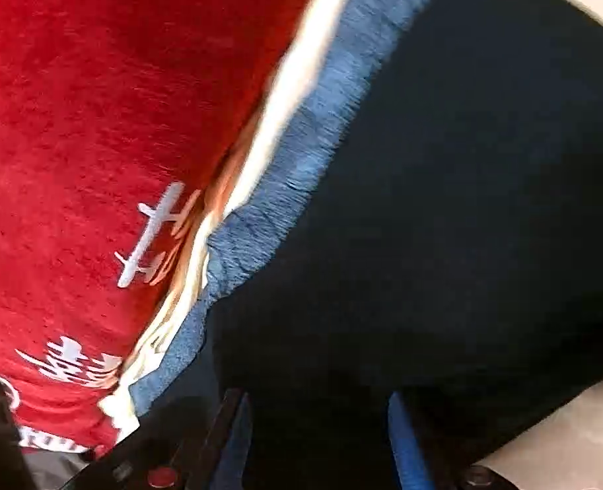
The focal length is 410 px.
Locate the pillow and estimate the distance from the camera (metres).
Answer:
(32, 78), 0.202 metres

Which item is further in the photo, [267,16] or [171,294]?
[171,294]

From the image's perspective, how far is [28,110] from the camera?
21.8 centimetres

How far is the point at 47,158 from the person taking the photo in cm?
25.2

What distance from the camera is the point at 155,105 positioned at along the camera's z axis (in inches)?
9.73

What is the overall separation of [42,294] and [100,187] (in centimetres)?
18.7

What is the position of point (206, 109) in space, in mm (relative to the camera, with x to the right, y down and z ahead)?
(-65, -93, 264)

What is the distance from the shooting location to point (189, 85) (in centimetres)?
24.3

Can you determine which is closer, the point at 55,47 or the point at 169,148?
the point at 55,47

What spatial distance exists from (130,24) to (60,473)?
58.11 inches

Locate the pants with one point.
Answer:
(461,244)

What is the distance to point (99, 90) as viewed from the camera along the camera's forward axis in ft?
0.735

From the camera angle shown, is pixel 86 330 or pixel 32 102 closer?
pixel 32 102

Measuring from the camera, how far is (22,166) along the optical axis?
0.823 ft

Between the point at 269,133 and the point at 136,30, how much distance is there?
111 millimetres

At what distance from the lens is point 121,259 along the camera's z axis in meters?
0.357

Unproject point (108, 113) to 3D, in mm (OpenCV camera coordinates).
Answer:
(-127, -90, 240)

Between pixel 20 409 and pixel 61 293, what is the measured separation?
0.597 m

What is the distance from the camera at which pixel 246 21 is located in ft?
0.714
